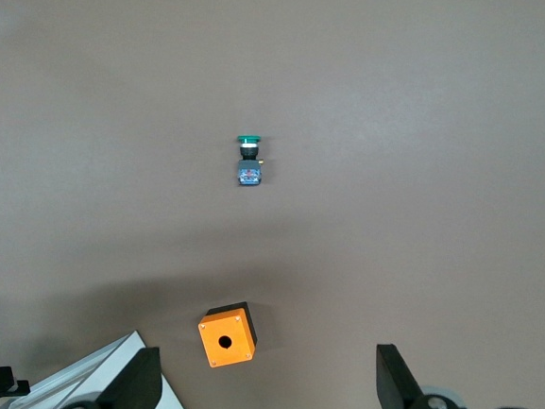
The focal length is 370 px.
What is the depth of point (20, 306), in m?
0.67
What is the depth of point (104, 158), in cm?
62.0
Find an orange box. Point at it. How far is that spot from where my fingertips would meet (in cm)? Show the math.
Where the fingertips would meet: pixel (268, 351), depth ≈ 16.4 cm
Orange box: pixel (227, 331), depth ≈ 58.8 cm
Ahead = object depth − fingertip depth = 58.8 − 16.4 = 42.4 cm
Right of the fingertips ≈ -9.5 cm
Down from the fingertips ≈ 12.1 cm
Total distance = √(ahead² + right² + down²) = √(42.4² + (-9.5)² + 12.1²) = 45.1 cm
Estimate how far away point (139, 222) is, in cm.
63.3
